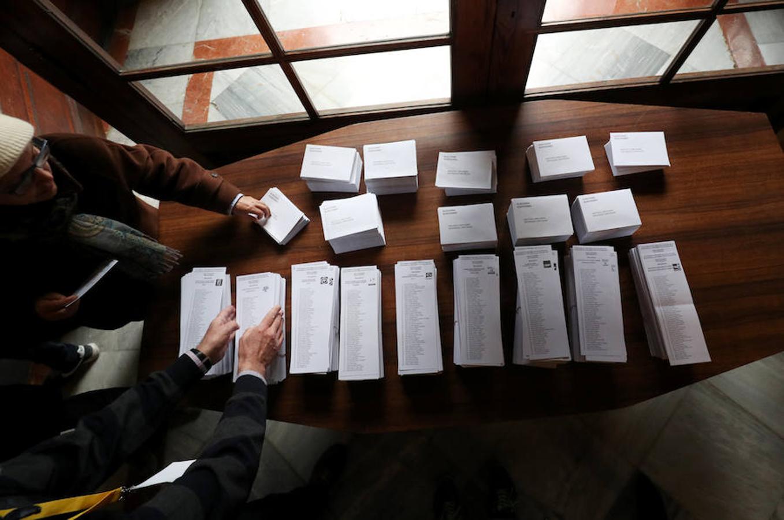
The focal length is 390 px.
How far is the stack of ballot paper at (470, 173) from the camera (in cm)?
136.3
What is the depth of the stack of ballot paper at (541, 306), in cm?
117.4
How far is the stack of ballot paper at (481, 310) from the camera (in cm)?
119.9
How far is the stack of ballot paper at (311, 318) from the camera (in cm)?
125.8
